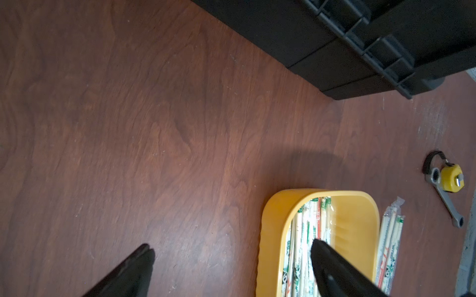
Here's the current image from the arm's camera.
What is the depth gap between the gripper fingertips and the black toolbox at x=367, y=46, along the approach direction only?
roughly 10.7 centimeters
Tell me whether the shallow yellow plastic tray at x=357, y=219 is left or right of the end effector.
right
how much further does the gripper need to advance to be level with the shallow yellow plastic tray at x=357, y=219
roughly 11.6 centimeters
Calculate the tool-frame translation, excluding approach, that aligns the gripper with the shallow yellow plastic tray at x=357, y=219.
18.4 centimeters to the right, 10.9 centimeters down
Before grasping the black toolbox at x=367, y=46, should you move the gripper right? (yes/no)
yes
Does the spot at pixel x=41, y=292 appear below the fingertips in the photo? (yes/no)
yes
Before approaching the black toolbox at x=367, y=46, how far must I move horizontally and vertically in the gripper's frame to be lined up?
11.7 centimeters to the right, 9.8 centimeters up
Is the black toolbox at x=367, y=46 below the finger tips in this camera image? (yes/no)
no
